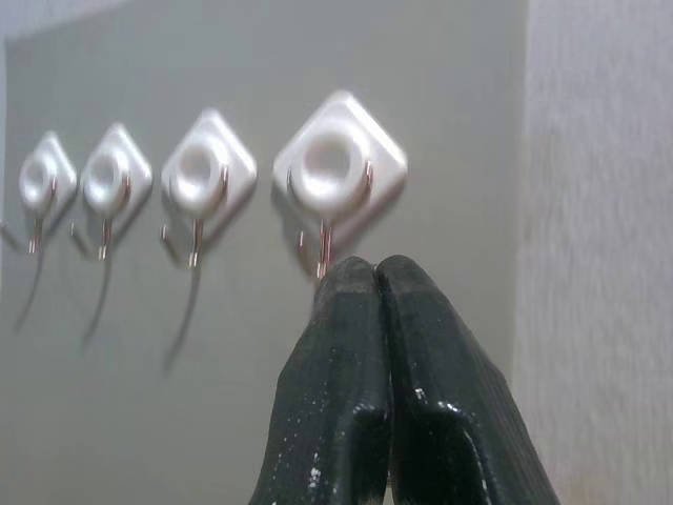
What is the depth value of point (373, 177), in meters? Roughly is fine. ~0.15 m.
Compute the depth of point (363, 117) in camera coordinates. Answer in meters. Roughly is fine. ~0.15 m.
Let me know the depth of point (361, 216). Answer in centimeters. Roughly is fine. ~15 cm.
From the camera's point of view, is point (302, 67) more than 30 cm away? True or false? False.
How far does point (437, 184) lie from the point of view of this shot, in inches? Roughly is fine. ~5 in.
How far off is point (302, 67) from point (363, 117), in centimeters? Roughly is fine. ~4 cm.
